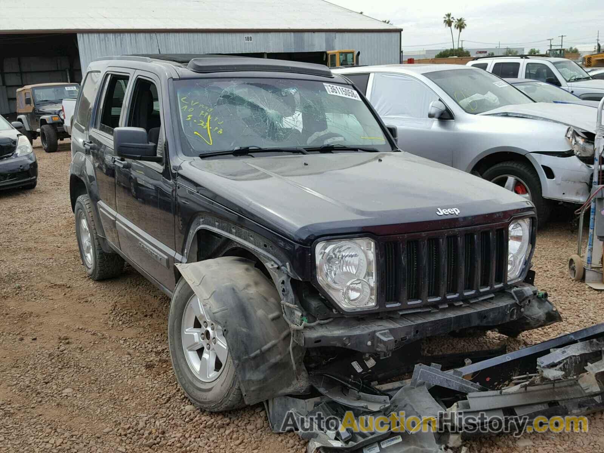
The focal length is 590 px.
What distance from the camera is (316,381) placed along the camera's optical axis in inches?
115

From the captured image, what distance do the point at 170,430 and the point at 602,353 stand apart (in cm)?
222

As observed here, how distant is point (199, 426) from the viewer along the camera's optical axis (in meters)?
3.14

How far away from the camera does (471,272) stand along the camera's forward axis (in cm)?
303

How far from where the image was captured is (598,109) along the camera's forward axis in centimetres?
502

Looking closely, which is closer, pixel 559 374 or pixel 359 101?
pixel 559 374

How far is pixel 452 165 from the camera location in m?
6.92

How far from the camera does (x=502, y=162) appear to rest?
21.5ft

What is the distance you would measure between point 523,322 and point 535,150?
315 cm

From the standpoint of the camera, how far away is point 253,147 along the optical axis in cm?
380

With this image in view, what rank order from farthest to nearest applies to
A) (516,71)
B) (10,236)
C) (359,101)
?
(516,71) > (10,236) > (359,101)

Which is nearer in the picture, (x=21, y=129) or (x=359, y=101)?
(x=359, y=101)

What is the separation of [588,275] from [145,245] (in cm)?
368

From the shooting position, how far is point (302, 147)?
3.95m

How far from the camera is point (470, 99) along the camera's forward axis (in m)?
7.13

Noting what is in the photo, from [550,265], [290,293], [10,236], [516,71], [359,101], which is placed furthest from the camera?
[516,71]

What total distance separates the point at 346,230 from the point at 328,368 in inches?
29.1

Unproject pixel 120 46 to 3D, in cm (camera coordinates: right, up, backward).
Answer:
(-801, 796, -2627)

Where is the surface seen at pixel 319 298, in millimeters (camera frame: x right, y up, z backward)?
(81, -337, -2801)

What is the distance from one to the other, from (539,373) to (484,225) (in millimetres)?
764

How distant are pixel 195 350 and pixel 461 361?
1501 millimetres

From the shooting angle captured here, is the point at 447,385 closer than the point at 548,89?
Yes

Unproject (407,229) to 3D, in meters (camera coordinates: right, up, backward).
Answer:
(0.50, -0.02, -2.81)
